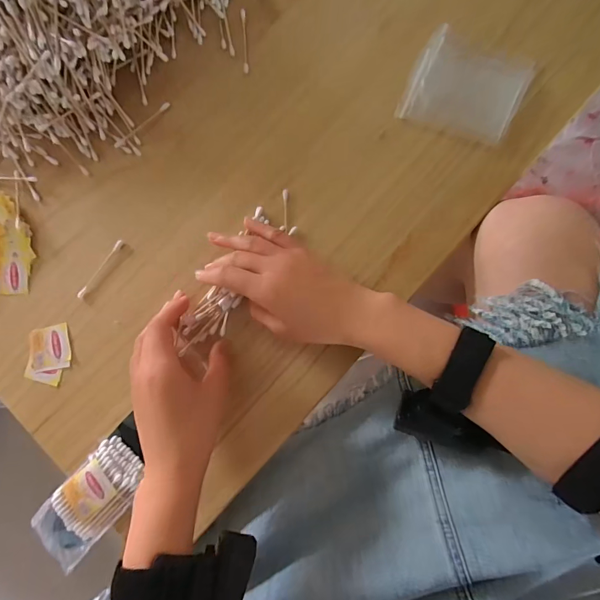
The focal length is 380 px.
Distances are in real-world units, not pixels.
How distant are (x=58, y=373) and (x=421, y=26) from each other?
507 millimetres

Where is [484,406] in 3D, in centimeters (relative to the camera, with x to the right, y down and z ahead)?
(13.9, 8.1, 28.8)

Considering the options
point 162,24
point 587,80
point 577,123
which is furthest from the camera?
point 577,123

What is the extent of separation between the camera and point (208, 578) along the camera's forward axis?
0.28 m

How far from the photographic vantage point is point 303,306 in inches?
12.17

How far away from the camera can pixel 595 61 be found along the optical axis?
0.36 metres

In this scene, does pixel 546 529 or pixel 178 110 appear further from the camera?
pixel 178 110

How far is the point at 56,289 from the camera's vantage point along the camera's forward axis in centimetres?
40.1

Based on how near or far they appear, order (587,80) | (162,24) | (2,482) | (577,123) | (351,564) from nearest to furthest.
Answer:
(351,564) → (587,80) → (162,24) → (577,123) → (2,482)

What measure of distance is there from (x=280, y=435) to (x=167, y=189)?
0.27 meters

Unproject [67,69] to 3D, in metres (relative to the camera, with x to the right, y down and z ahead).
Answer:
(-0.231, -0.228, 0.379)

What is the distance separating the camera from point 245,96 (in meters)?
0.40

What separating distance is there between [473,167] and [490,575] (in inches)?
13.38

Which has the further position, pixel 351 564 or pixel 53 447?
pixel 53 447

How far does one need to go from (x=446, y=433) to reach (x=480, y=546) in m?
0.08

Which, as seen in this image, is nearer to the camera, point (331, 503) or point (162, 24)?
point (331, 503)

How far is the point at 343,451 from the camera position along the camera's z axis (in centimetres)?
35.6

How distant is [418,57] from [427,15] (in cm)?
4.7

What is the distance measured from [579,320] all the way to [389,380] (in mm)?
167

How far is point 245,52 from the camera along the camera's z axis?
40.2 cm

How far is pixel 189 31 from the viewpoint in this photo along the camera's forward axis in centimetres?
40.9

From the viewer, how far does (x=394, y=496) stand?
1.116ft

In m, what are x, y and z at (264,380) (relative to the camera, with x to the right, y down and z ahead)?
(-0.033, 0.076, 0.362)
